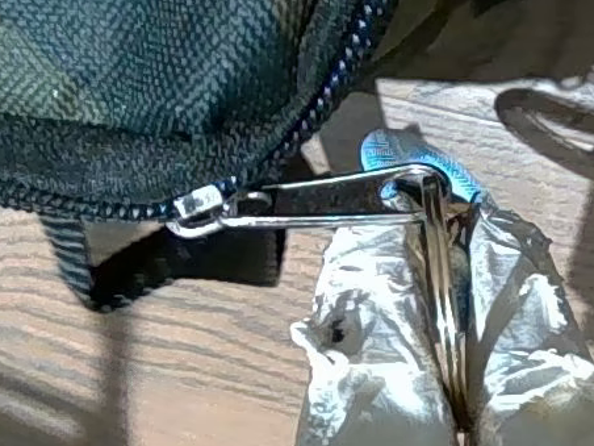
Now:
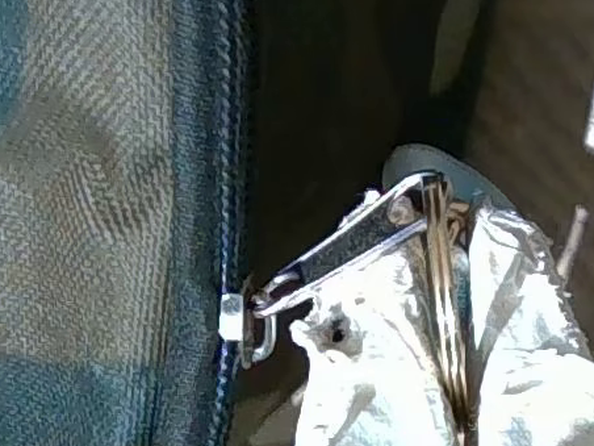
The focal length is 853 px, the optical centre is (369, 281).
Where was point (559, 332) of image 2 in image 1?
on the gripper
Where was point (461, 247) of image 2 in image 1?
on the gripper
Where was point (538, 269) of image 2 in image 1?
on the gripper
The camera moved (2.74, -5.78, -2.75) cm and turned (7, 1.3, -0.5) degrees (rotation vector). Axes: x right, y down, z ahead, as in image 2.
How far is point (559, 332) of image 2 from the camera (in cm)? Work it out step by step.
Match in image 1: it moves with the camera, so can't triangulate
Depth by eye ~ 8.7 cm
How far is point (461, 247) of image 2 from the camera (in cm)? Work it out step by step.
Match in image 1: it moves with the camera, so can't triangulate
Depth by eye ~ 9.8 cm
